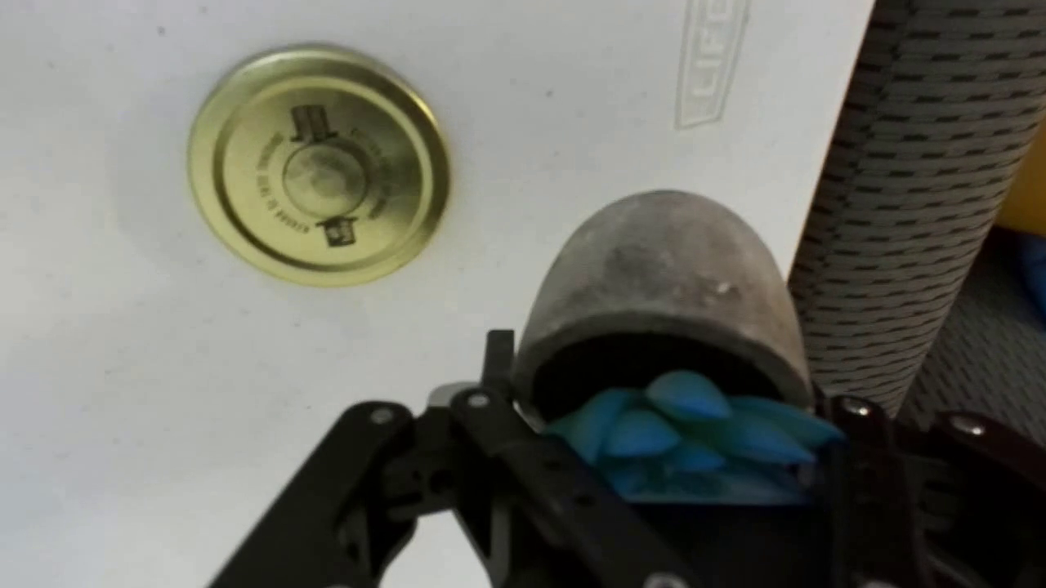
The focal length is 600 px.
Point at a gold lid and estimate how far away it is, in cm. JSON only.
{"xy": [321, 168], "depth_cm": 15.7}
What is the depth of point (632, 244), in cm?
12.2
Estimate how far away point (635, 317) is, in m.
0.107
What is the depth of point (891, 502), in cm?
8.8
